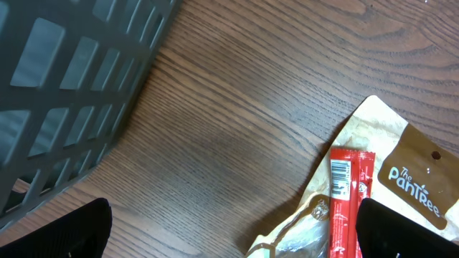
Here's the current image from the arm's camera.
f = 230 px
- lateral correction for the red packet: right
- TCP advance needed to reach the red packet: 9.2 cm
